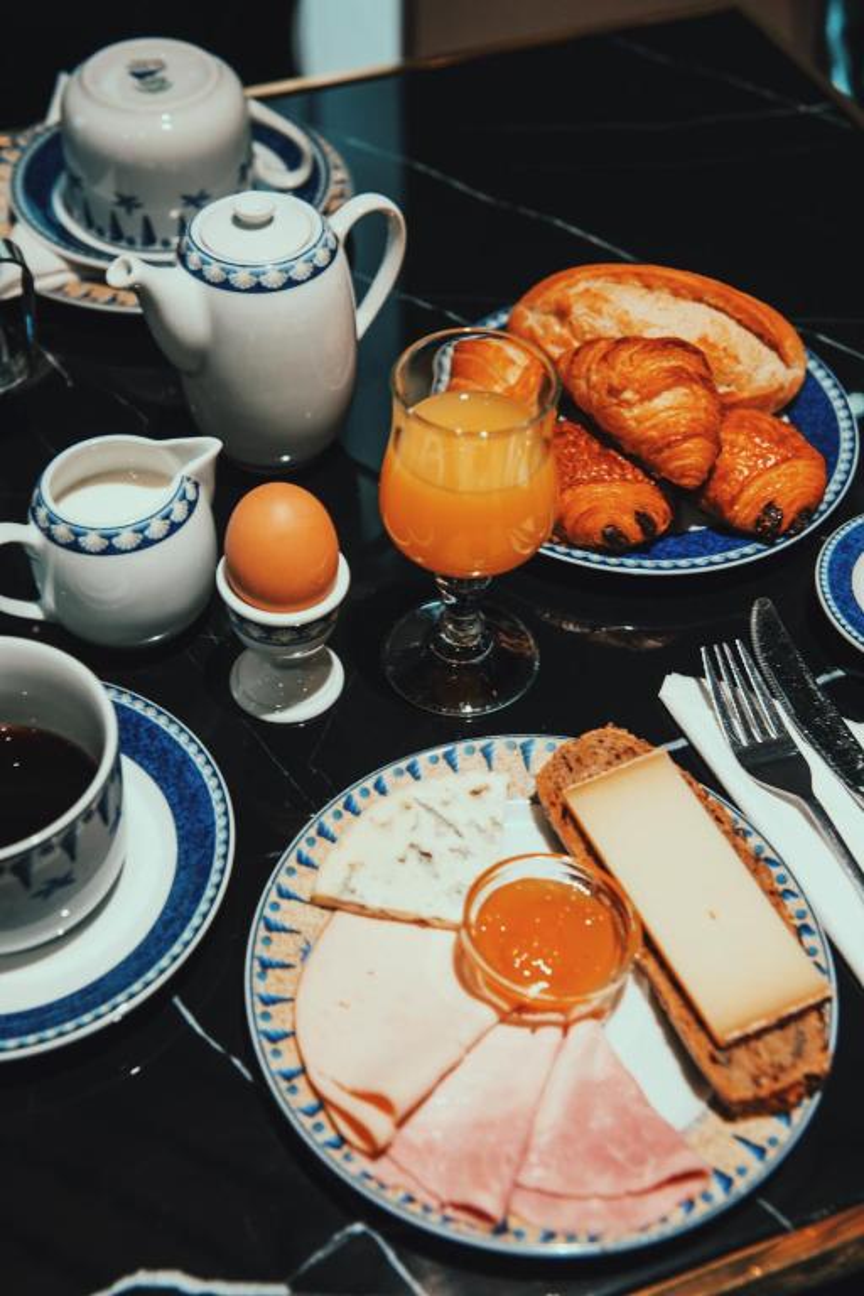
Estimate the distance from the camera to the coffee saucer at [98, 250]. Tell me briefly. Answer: Its depth is about 101.4 cm.
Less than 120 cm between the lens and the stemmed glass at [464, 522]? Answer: yep
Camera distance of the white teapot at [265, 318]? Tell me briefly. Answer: The depth is 86.8 cm.
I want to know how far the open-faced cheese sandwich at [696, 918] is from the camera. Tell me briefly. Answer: Maybe 74.2 cm.
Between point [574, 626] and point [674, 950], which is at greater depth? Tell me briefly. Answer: The farther one is point [574, 626].
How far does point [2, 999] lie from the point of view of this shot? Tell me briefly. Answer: Depth: 72.4 cm.
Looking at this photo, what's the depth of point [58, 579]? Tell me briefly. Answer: It's roughly 82.3 cm from the lens.
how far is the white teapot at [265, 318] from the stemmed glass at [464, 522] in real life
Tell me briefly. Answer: Straight line: 13.4 cm.
